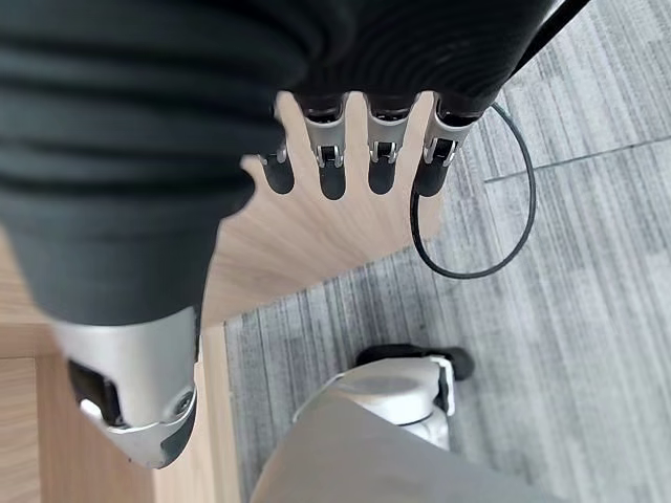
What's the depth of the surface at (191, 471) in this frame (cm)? 47.8 cm.
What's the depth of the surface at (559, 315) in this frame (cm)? 49.2 cm.
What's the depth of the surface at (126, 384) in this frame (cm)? 7.0 cm.
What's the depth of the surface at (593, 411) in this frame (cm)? 46.3 cm.
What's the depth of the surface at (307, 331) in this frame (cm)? 56.4 cm.
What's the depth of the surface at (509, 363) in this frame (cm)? 49.6 cm.
